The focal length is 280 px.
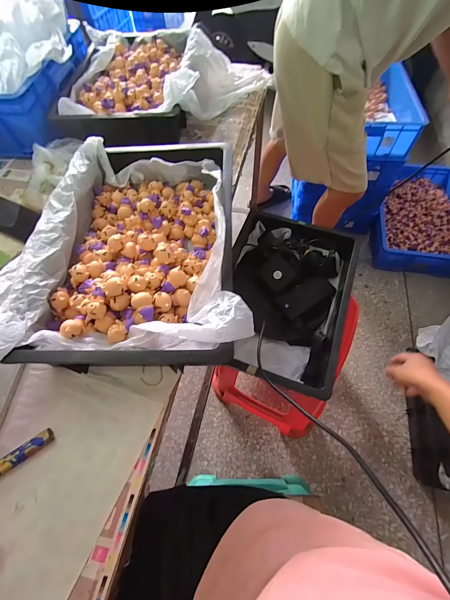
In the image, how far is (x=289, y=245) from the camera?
2.557ft

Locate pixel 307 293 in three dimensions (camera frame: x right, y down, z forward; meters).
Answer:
(0.215, -0.016, 0.728)

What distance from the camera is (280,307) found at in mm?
706

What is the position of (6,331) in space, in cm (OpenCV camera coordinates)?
(-28.7, 4.2, 36.9)

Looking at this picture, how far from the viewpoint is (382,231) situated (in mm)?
1278

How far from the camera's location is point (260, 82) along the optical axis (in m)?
0.813

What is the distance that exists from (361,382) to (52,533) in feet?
3.383

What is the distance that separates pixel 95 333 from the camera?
40.9 centimetres

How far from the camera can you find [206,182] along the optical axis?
23.86 inches

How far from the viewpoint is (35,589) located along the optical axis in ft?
1.058

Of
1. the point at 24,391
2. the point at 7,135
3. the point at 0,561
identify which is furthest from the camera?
the point at 7,135

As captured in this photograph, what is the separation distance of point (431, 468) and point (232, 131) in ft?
3.644

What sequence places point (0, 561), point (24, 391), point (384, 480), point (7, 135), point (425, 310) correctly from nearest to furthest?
point (0, 561) < point (24, 391) < point (7, 135) < point (384, 480) < point (425, 310)

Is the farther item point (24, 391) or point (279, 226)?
point (279, 226)

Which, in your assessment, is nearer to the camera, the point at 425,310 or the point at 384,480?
the point at 384,480

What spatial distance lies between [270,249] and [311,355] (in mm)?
273

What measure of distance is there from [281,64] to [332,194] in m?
0.403

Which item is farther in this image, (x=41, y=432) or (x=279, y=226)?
(x=279, y=226)

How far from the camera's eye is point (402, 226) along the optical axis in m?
1.303

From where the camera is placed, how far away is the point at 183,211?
0.509 meters

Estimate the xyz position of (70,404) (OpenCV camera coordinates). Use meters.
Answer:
(-0.230, 0.156, 0.416)

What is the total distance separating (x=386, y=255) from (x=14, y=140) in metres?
1.392

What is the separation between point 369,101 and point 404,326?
1010 millimetres
